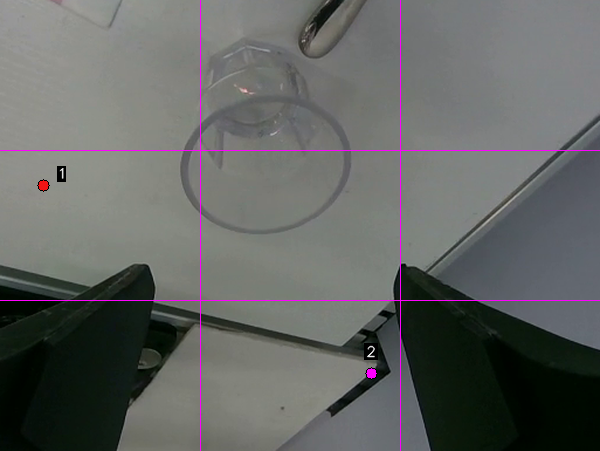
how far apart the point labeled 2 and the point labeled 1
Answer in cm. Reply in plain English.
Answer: Straight-line distance, the point labeled 2 to the point labeled 1: 33.0 cm.
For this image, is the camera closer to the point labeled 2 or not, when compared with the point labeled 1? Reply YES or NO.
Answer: NO.
